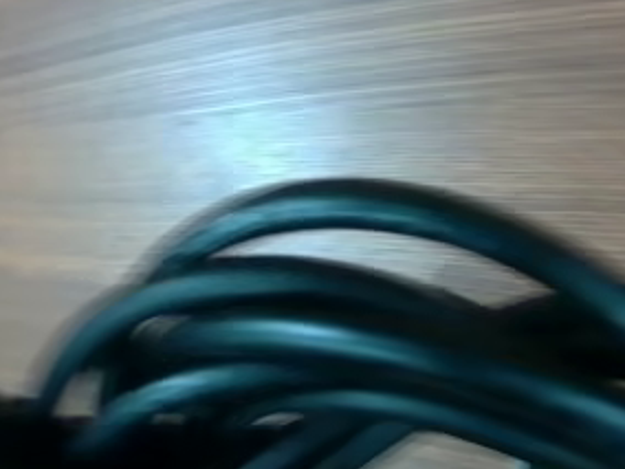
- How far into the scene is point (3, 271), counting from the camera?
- 0.491 m
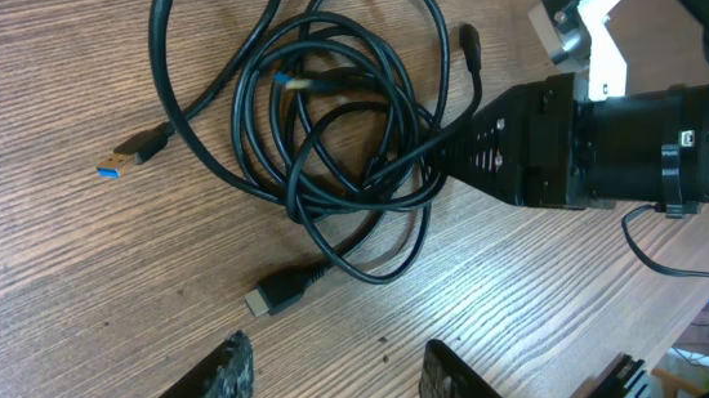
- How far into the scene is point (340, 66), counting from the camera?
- 0.264 m
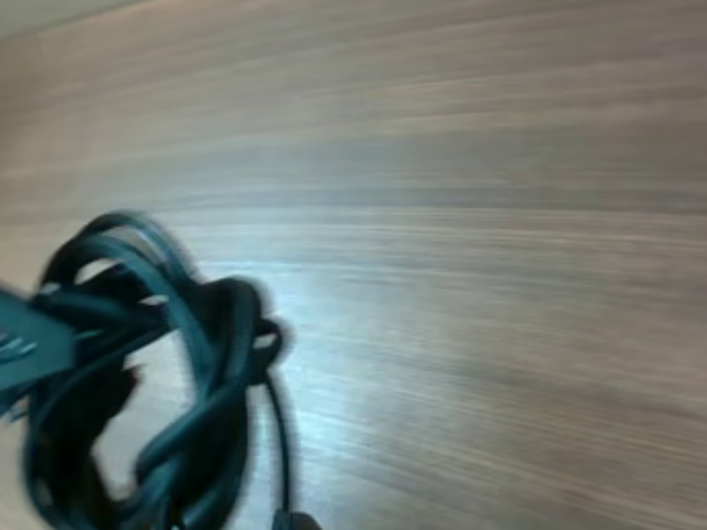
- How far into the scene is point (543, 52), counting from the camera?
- 0.440 m
